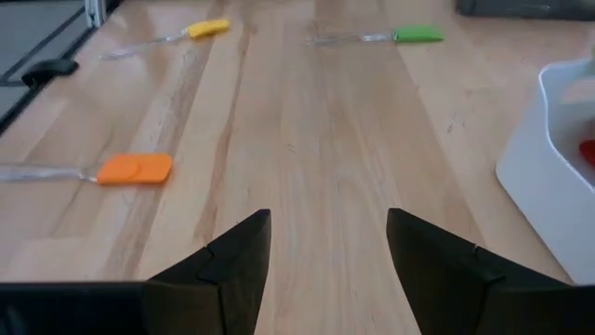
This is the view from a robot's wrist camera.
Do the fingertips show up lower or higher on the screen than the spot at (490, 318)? Higher.
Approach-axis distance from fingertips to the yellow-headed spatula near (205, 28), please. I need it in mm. About 355 mm.
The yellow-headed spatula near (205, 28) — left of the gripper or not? Yes.
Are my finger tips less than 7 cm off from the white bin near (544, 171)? No.
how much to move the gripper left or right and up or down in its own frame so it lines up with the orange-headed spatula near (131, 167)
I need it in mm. Left by 151 mm and down by 30 mm.
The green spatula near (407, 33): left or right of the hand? Right.
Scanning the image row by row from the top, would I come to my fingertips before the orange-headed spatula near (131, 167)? No.
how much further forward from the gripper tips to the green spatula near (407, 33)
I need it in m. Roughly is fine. About 0.32 m.
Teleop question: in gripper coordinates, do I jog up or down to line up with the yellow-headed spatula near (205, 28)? Up.
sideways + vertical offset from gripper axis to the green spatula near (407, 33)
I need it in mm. Right by 125 mm and up by 84 mm.
